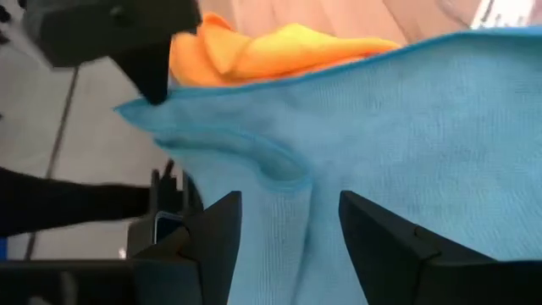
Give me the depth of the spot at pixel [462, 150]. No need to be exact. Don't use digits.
Fifteen centimetres
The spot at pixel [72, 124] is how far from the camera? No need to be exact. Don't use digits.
Two hundred six centimetres
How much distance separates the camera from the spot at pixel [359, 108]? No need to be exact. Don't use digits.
Eighteen centimetres
